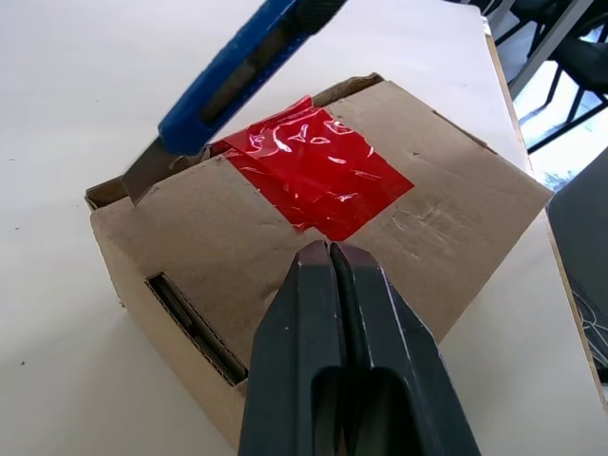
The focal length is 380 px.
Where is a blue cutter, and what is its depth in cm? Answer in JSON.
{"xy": [281, 24], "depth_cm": 8.1}
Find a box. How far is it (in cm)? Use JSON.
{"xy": [199, 256], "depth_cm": 10.0}
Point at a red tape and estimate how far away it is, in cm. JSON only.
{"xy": [311, 165], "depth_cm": 12.8}
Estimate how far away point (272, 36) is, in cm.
8.3
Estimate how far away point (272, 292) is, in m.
0.097
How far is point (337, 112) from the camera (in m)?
0.150
